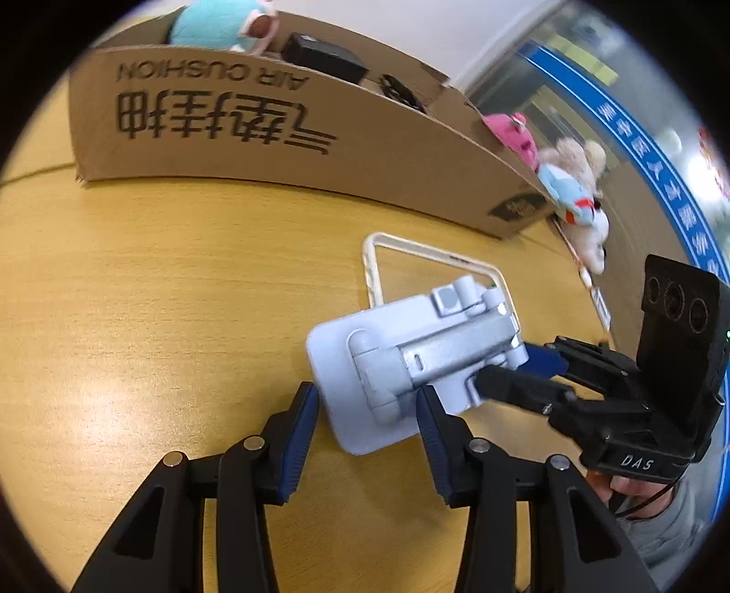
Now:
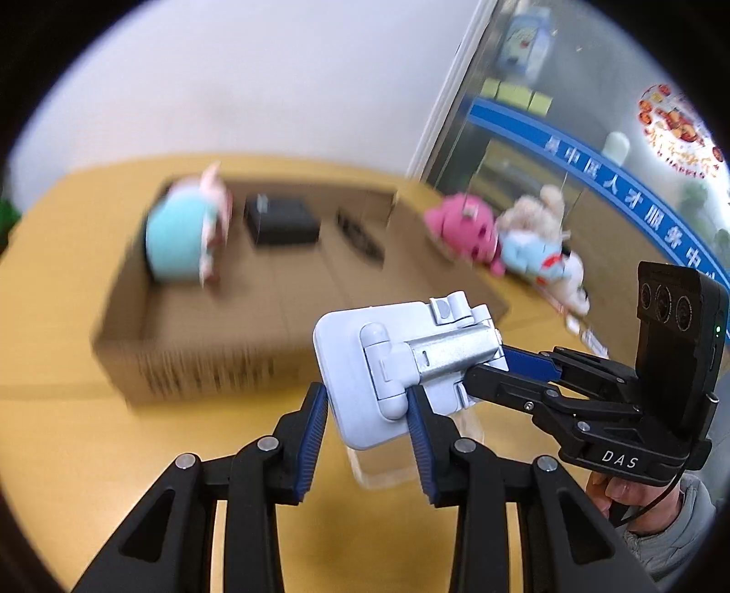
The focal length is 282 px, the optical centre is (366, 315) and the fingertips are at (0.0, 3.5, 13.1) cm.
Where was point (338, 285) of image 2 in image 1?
[373, 121]
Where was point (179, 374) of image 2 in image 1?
[164, 94]
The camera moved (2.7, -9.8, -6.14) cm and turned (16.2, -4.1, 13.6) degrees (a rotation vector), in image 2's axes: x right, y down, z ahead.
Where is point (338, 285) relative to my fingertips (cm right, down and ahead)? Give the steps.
Same point in image 1: (373, 121)
Lens distortion: too large to triangulate
Depth by eye: about 37.5 cm
Right of the camera = (x - centre x) * depth / focal length = (338 - 366) * 37.5 / 282 = -3.7 cm
Down from the camera = (y - centre y) * depth / focal length = (285 - 315) * 37.5 / 282 = -4.0 cm
From the fingertips = (right, down, depth) - fingertips = (-3.7, -4.0, 37.5) - (0.0, 3.5, 13.1) = (-3.7, -7.5, 24.4) cm
Between the fingers? no
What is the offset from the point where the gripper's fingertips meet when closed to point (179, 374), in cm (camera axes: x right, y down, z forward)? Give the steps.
Same point in image 1: (164, 94)
Lens distortion: too large to triangulate
Depth by eye: about 16.5 cm
Right of the camera: about -13.3 cm
Down from the camera: about 4.2 cm
From the fingertips = (right, down, depth) - fingertips = (-13.3, 4.2, 16.5) - (0.0, 3.5, 13.1) = (-13.3, 0.7, 3.4) cm
Between the fingers? no
